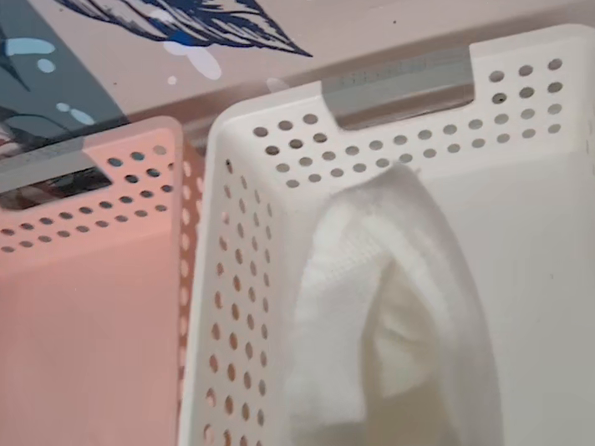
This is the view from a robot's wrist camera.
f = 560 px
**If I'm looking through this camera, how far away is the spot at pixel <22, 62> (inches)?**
16in

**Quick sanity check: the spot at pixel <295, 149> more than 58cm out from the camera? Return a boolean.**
false

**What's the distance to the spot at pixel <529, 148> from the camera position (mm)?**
320mm

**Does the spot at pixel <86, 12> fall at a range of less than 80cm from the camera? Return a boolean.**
true

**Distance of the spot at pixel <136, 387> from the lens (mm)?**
359mm

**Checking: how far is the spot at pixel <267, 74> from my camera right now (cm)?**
40cm

